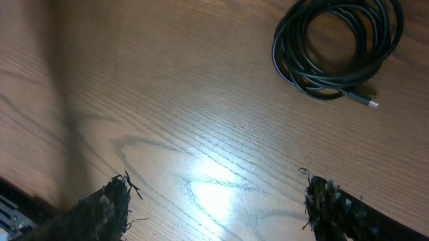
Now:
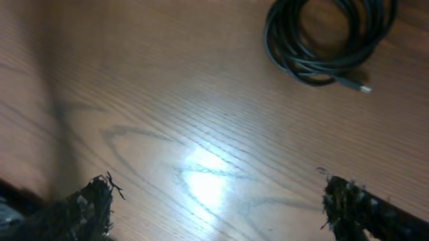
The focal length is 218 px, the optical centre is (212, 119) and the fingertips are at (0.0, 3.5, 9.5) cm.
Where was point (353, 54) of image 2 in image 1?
[361, 69]
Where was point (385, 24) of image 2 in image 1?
[391, 40]
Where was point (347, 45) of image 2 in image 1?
[355, 61]
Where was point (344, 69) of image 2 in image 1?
[352, 84]
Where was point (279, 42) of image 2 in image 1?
[286, 57]
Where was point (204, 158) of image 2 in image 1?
[213, 169]
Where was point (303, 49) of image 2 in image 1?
[310, 64]
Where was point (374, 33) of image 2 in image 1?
[381, 49]
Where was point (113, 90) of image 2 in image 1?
[124, 101]
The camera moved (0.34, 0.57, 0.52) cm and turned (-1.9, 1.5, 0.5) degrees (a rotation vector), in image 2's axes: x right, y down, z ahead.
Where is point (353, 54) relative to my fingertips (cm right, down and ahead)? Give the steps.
In image 1: (361, 69)
Lens distortion: small
Without the rotation = (361, 69) rotated by (1.9, -1.5, -0.5) degrees = (353, 61)
Parallax in y = 61 − 54 = 7 px, too small to triangulate
Estimated depth ≈ 19.7 cm
Right of the camera ≈ 12.9 cm
Down from the camera ≈ -5.9 cm
From the fingertips = (right, down, depth) − fingertips = (12.9, -5.9, 19.7) − (0.0, 3.5, 9.5) = (12.9, -9.4, 10.2) cm
Is that point where the fingertips would close? no
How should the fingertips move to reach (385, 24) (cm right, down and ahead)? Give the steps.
In image 1: (391, 40)
Lens distortion: small
Without the rotation = (391, 40) rotated by (1.9, -1.5, -0.5) degrees = (383, 32)
Parallax in y = 32 − 24 = 8 px, too small to triangulate
Estimated depth ≈ 19.9 cm
Right of the camera ≈ 16.0 cm
Down from the camera ≈ -8.8 cm
From the fingertips = (right, down, depth) − fingertips = (16.0, -8.8, 19.9) − (0.0, 3.5, 9.5) = (16.0, -12.3, 10.4) cm
Is that point where the fingertips would close? no
